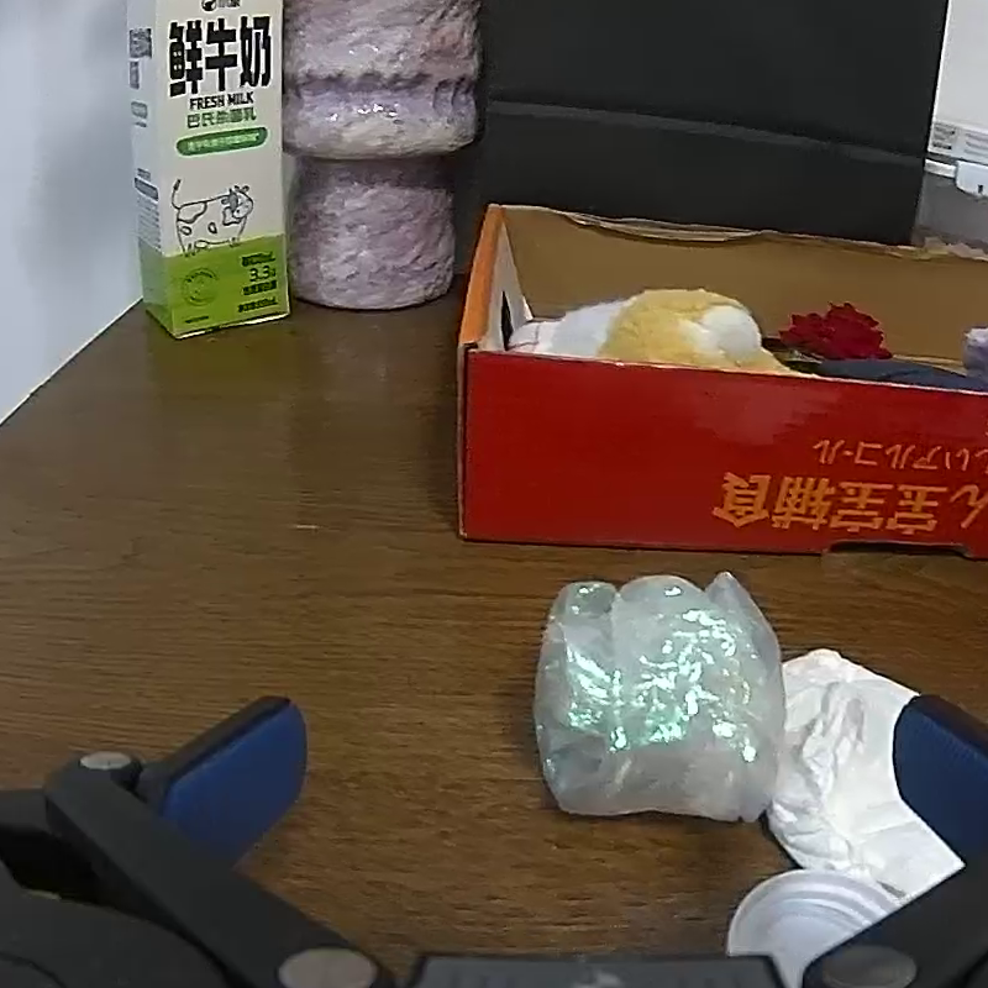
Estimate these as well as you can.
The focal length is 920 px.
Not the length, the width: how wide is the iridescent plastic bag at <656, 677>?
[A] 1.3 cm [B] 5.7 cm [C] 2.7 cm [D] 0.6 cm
B

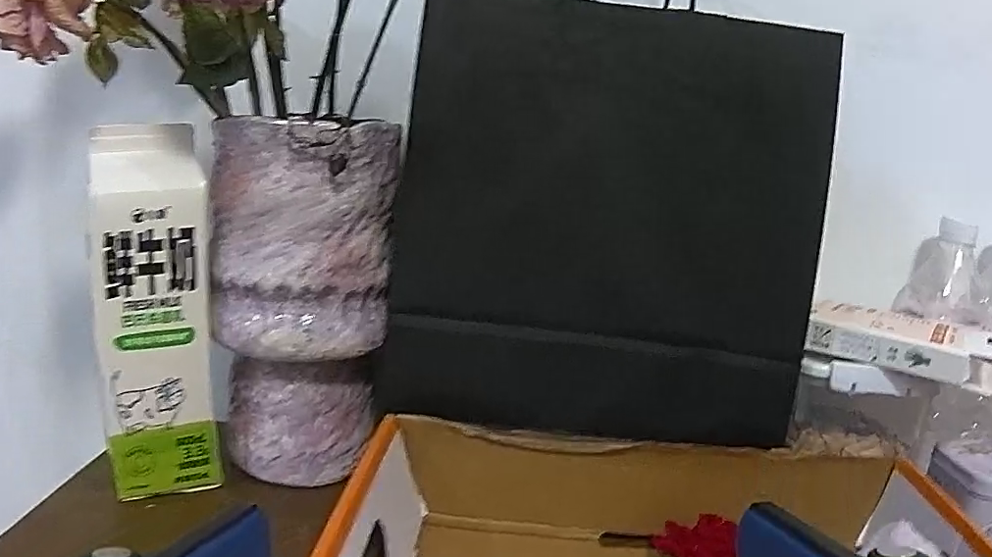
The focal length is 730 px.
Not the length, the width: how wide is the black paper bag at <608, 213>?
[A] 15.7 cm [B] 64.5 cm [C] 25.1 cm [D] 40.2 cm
C

